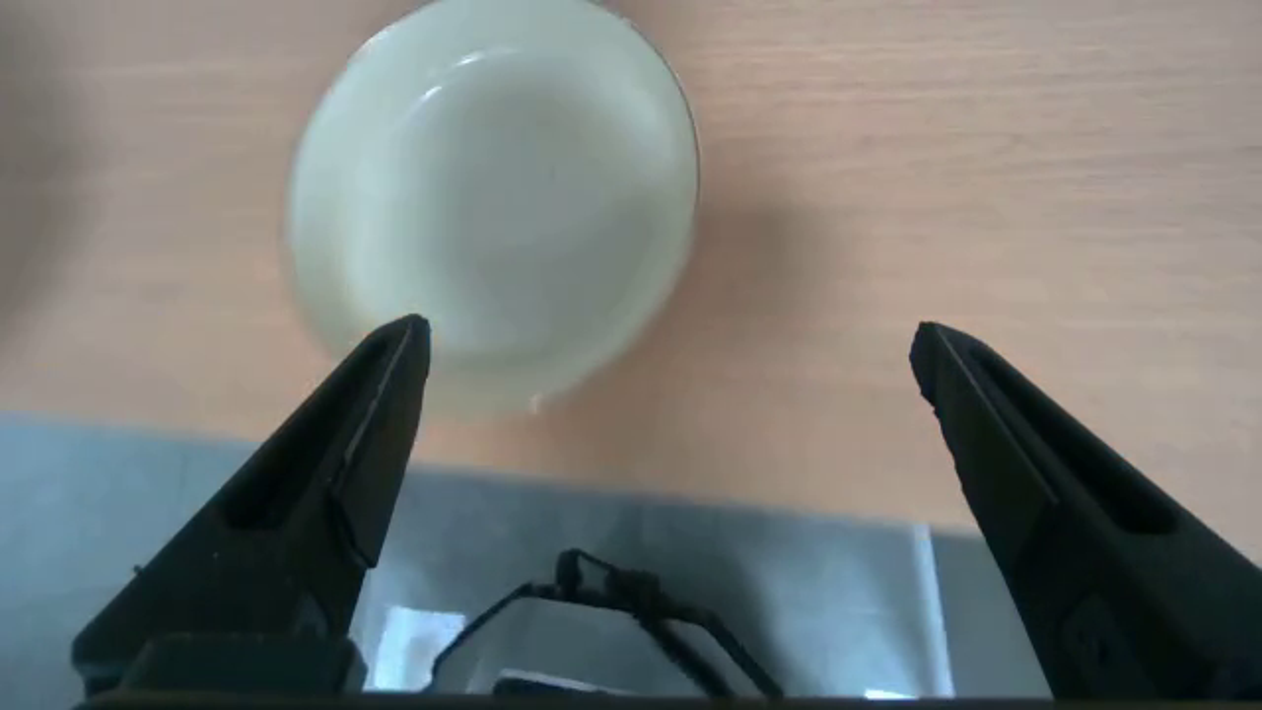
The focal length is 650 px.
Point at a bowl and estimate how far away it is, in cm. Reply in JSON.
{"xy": [549, 97], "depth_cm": 20.1}
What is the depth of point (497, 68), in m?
0.205
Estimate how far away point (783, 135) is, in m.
0.187
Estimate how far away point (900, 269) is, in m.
0.177
